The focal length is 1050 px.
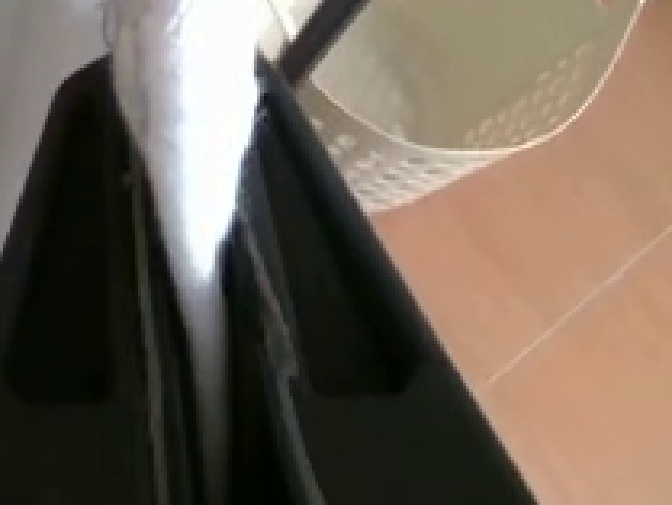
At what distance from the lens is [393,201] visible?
4.186 ft

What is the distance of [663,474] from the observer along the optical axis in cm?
140.8

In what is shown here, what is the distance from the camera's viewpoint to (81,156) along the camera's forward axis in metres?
0.129

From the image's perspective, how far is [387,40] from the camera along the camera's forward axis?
144.3 centimetres

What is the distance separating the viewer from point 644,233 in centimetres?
152.4

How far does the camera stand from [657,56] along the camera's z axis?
5.404 ft

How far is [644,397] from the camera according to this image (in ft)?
4.715

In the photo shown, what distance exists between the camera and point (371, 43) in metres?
1.440

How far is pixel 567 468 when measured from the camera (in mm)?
1374
